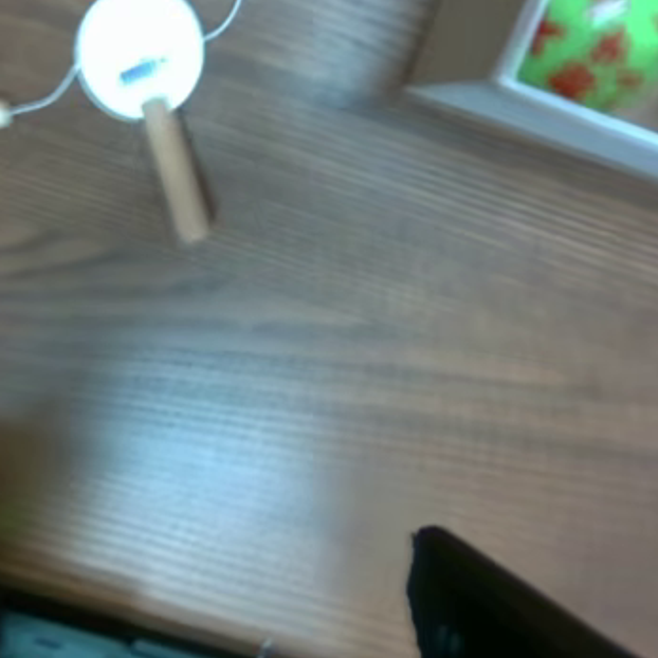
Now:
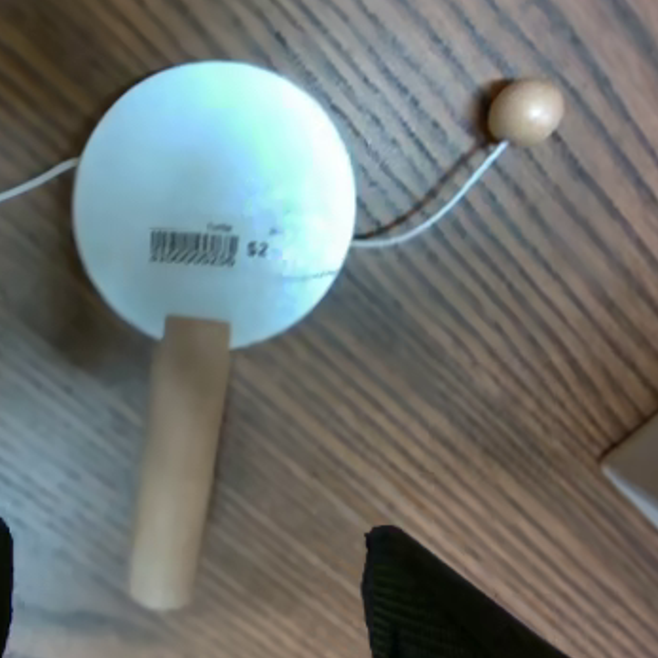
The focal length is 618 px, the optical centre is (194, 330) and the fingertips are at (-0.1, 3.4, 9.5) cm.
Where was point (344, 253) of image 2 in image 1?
[202, 44]
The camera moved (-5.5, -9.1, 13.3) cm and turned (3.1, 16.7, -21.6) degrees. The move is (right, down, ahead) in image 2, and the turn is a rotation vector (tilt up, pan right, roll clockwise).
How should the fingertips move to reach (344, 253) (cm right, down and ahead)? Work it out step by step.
Match in image 1: (202, 44)
Lens distortion: small
With the camera's turn undone = (202, 44) rotated by (-3.1, -16.7, 21.6) degrees = (124, 69)
Shift in x = 124 − 344 = -220 px
Pixels from centre = 124 − 194 = -70 px
Depth = (focal length × move right − pixels from centre × move ahead) / shift = (618 × (-5.5) − (-70) × 13.3) / (-220) = (-3399 − (-931)) / (-220) = -2468 / (-220) = 11.2 cm
Right of the camera = (x − centre x) × depth / focal length = (344 − 194) × 11.2 / 618 = 2.7 cm
Down from the camera = (y − centre y) × depth / focal length = (253 − 330) × 11.2 / 618 = -1.4 cm
From the fingertips = (right, down, depth) − fingertips = (2.7, -1.4, 11.2) − (-0.1, 3.4, 9.5) = (2.8, -4.8, 1.7) cm
Between the fingers? no
